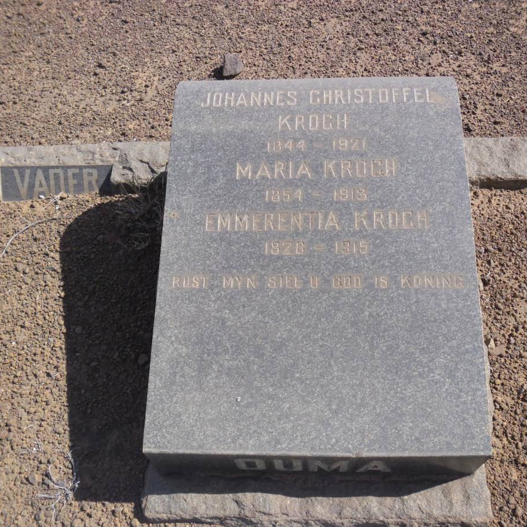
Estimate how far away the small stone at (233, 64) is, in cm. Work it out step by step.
Edge pixels: (229, 52), (229, 78)
Actual size ≈ 10.3 cm
Apparent size = 78 - 52 = 26 px
Focal length ≈ 550 px
Distance from the camera = focal length · actual size / apparent size = 550 · 10.3 / 26 = 217.9 cm
